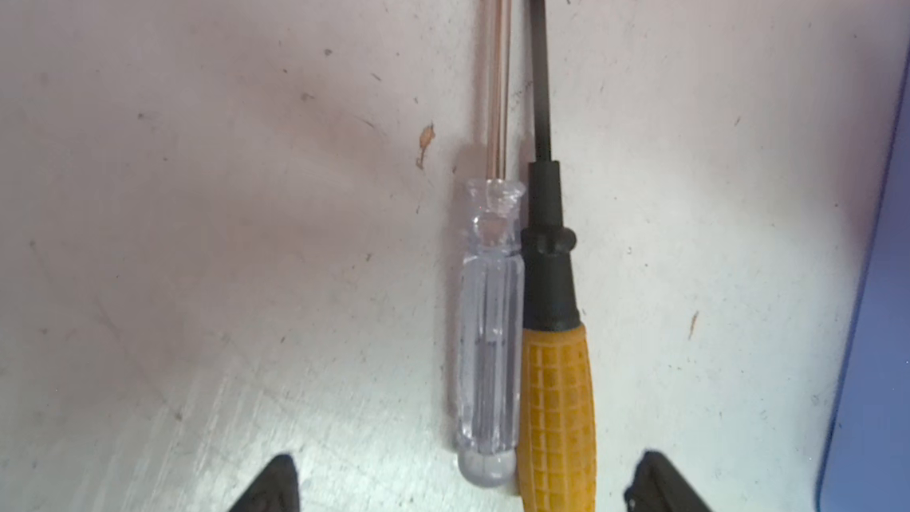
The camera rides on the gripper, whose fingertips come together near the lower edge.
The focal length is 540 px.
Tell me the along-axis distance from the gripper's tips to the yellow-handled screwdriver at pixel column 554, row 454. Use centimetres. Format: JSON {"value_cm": 3.4}
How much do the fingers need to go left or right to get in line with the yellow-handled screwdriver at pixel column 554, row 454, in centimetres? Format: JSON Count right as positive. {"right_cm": 2.5}
